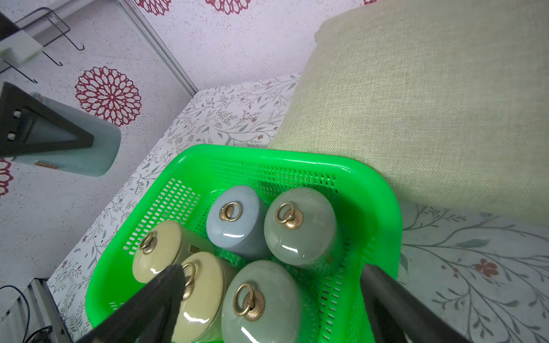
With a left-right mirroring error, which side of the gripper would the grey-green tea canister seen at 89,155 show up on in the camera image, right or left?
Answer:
Right
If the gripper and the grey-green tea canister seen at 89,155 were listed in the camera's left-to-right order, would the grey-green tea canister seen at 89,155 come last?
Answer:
No
